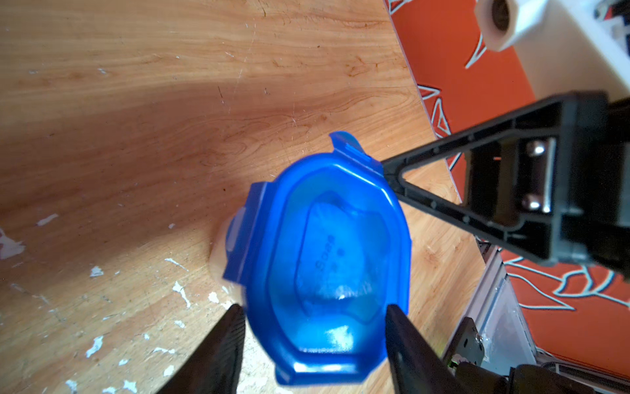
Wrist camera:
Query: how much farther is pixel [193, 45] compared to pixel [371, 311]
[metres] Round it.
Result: 0.12m
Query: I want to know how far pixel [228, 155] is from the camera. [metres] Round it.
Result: 0.22m
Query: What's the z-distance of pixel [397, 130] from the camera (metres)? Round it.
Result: 0.38m
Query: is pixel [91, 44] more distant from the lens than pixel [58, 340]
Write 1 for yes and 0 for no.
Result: 1
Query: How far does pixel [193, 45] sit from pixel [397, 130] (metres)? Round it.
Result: 0.31m
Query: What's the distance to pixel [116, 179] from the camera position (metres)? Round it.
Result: 0.17m
